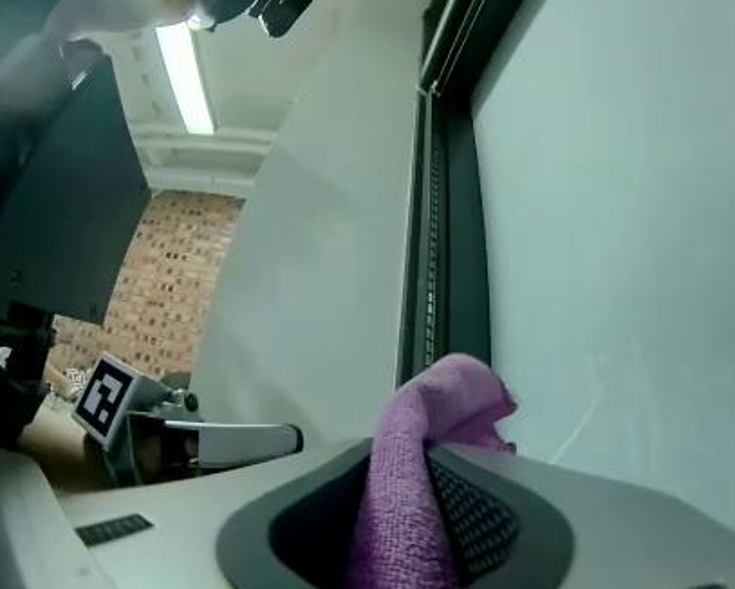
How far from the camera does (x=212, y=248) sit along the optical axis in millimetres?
2597

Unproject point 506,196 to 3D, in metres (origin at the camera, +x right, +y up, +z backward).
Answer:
(0.180, 0.133, -0.320)

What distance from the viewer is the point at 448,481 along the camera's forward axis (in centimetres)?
7.6

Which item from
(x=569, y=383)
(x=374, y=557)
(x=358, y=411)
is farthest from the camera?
(x=358, y=411)

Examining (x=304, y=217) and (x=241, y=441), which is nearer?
(x=241, y=441)

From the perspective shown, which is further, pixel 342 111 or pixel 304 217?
pixel 342 111

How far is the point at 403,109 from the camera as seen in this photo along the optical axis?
1.867 feet

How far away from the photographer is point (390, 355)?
38.9 centimetres

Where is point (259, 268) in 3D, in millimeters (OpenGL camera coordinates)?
(-164, 40, -408)

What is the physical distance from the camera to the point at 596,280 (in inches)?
6.48

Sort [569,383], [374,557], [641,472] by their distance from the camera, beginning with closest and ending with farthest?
[374,557]
[641,472]
[569,383]

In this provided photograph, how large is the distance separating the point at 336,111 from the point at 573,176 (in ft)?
1.707

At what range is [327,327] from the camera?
392mm

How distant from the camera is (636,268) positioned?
130 millimetres

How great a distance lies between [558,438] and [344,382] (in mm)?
272

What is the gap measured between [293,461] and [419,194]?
0.440 m

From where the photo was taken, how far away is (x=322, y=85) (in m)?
0.571

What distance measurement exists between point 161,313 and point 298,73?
242.0 centimetres

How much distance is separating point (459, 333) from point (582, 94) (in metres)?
0.294

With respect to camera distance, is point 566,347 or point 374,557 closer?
point 374,557

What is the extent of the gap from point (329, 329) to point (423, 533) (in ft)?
1.096

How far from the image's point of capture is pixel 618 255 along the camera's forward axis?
5.74 inches

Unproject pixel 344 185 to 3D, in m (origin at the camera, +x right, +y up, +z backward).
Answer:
(-0.045, 0.195, -0.476)
